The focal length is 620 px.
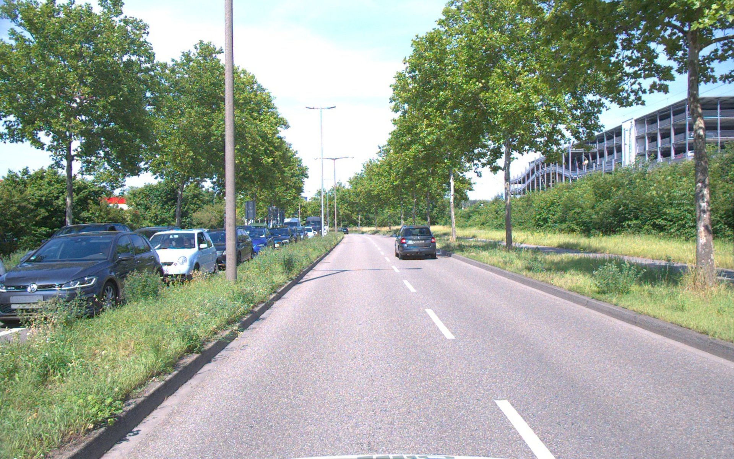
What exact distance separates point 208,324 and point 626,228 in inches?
1334

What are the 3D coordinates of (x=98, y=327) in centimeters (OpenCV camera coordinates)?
(-316, 111, 708)

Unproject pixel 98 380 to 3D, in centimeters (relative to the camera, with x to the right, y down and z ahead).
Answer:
(-207, 111, 465)

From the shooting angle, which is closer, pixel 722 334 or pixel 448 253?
pixel 722 334

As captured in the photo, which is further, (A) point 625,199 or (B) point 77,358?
(A) point 625,199

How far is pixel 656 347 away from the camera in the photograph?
7.49 meters

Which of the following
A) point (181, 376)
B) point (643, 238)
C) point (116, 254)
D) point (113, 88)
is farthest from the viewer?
point (643, 238)

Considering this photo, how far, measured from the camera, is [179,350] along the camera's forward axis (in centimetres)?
641

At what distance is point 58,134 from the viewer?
23014mm

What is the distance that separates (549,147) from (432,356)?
20007 millimetres

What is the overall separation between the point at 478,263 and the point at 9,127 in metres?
18.9

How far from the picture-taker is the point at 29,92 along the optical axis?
2267cm

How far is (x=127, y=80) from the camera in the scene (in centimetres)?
2438

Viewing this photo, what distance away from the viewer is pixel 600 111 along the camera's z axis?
82.0 feet

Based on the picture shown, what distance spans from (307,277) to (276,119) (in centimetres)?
3567

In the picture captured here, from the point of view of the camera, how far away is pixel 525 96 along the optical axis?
21.4 metres

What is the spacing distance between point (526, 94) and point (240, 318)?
15169 millimetres

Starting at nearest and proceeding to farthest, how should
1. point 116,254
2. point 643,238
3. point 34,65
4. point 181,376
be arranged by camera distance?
point 181,376 → point 116,254 → point 34,65 → point 643,238

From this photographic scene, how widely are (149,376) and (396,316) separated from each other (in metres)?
5.26

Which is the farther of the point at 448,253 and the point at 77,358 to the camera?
the point at 448,253

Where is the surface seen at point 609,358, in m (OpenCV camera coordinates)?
(2.66, 1.42, 6.95)

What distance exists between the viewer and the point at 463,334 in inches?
336

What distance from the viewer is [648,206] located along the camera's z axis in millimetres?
36250
